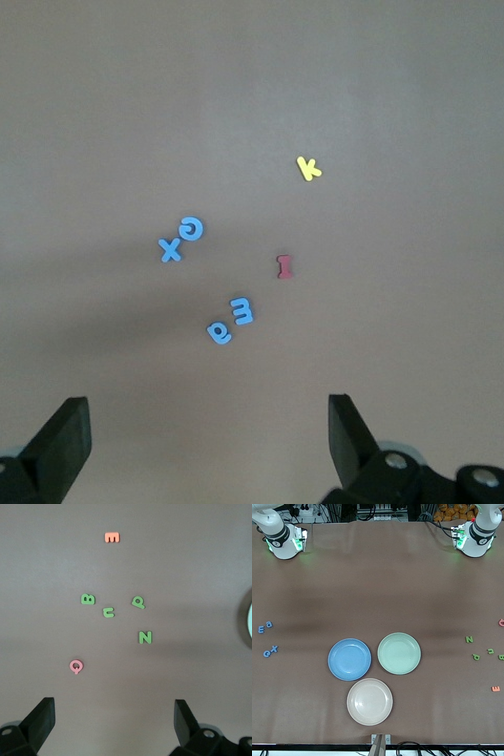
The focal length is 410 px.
the blue letters at pixel 243,312 offset from the fingertips along pointing direction (mm) = 400
left or right from the gripper to the blue letters at pixel 243,312 = right
